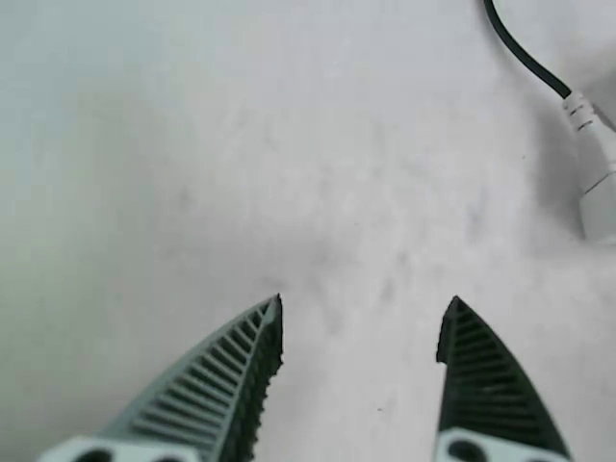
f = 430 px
- The black lead @ column 547, row 76 and the spot at pixel column 300, row 60: distance? In inches, please. Return JSON.
- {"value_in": 4.1}
- The spot at pixel column 263, row 335 is how far from the spot at pixel column 546, row 323? In inches, please. Return JSON.
- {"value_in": 4.5}
- How far from the spot at pixel column 266, row 74 is the spot at pixel column 465, row 23? In inches, please. Return JSON.
- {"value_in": 3.6}
- the spot at pixel column 465, row 23 further than 20 in from cam
Return JSON.
- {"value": false}
- Between the spot at pixel column 300, row 60 and the spot at pixel column 380, row 406, which is at greater depth? Return JSON.
- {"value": "spot at pixel column 300, row 60"}
- How far is the black lead @ column 547, row 76 from me, looking through this camera? In inches, please. Return JSON.
- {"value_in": 7.1}
